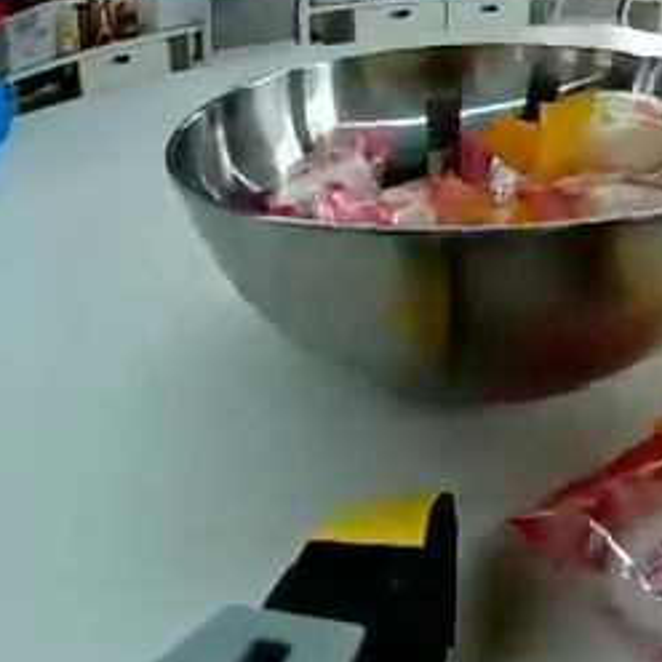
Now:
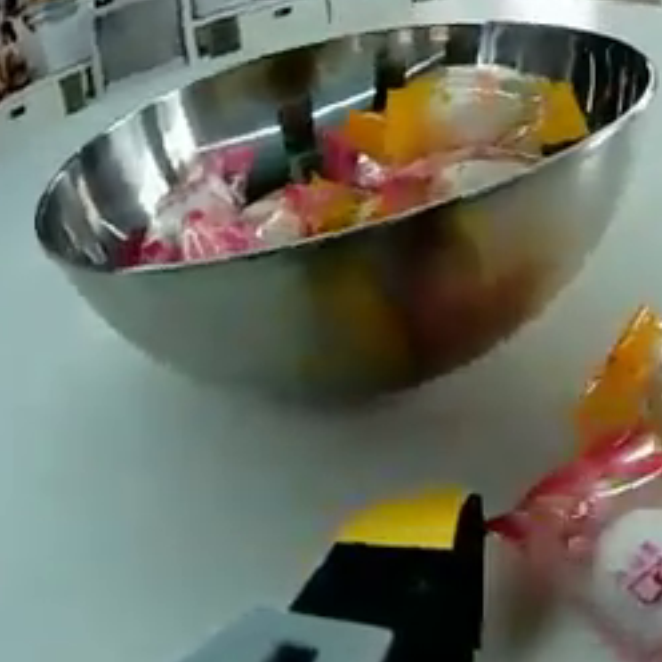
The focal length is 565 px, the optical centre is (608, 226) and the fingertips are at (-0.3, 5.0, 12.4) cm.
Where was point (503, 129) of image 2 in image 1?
[659, 160]
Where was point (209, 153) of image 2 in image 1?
[349, 130]
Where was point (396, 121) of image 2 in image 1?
[551, 133]
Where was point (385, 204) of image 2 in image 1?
[528, 212]
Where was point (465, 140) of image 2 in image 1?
[619, 164]
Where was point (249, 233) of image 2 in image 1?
[388, 215]
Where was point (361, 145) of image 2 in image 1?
[499, 152]
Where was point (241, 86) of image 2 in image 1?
[391, 71]
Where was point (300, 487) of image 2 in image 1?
[390, 473]
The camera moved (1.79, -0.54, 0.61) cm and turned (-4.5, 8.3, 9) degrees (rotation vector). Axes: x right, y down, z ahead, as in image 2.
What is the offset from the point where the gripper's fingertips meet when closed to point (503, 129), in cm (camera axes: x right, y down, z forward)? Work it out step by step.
Match in image 1: (659, 160)
Lens distortion: small
With the camera's turn undone = (659, 160) rotated by (4.5, -8.3, -9) degrees = (563, 114)
Parallax in x = 563 − 503 = 60 px
Pixels from centre = 563 − 608 = -45 px
Depth = (focal length × move right − pixels from centre × move ahead) ÷ parallax = (565 × 1.79 − (-45) × 0.61) ÷ 60 = (1011.35 − (-27.45)) ÷ 60 = 1038.8 ÷ 60 = 17.3 cm
Right of the camera = (x − centre x) × depth ÷ focal length = (503 − 608) × 17.3 ÷ 565 = -3.2 cm
Down from the camera = (y − centre y) × depth ÷ focal length = (129 − 226) × 17.3 ÷ 565 = -3.0 cm
Offset = (right, down, depth) − fingertips = (-3.2, -3.0, 17.3) − (-0.3, 5.0, 12.4) = (-2.9, -8.0, 4.9) cm
Would the fingertips close on that exact spot? no
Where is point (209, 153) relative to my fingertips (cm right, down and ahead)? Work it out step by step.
Match in image 1: (349, 130)
Lens distortion: too large to triangulate
Depth ≈ 17.4 cm
Right of the camera ≈ -15.2 cm
Down from the camera ≈ -2.8 cm
Offset = (right, down, depth) − fingertips = (-15.2, -2.8, 17.4) − (-0.3, 5.0, 12.4) = (-14.9, -7.8, 5.0) cm
Would the fingertips close on that exact spot? no
